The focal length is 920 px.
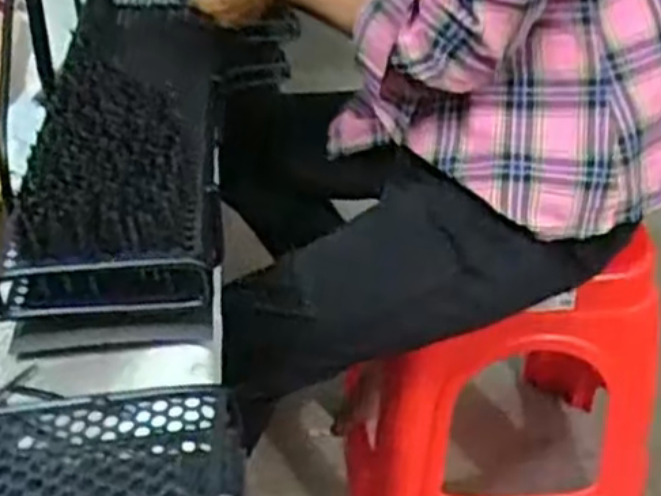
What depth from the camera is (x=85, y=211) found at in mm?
658

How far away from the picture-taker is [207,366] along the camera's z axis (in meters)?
0.685

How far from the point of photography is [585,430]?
4.717 feet

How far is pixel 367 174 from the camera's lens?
1154 millimetres

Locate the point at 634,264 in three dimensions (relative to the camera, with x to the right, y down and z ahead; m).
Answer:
(0.345, 0.019, 1.029)

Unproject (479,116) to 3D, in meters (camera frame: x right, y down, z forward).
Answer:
(0.151, -0.134, 0.923)

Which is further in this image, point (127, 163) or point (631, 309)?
point (631, 309)

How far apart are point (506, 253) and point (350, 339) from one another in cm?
17.9

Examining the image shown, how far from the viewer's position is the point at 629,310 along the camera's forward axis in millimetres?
1067

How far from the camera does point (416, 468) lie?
3.801 feet

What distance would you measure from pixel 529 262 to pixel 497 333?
18.0 cm

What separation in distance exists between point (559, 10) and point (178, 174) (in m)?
0.414

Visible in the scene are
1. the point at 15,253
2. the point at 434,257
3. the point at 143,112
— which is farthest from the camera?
the point at 434,257

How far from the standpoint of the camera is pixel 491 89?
907 millimetres

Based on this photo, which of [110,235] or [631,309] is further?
[631,309]

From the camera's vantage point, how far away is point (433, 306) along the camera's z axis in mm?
896

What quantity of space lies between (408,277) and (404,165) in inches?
10.22

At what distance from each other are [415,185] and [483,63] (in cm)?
13.5

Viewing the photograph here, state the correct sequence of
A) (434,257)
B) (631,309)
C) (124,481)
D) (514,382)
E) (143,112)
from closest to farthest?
(124,481), (143,112), (434,257), (631,309), (514,382)

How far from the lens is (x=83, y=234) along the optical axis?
653 mm

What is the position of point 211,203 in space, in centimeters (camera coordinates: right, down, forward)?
(-9.7, -3.7, 75.8)

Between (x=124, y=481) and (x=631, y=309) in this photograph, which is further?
(x=631, y=309)

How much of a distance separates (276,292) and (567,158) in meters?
0.318
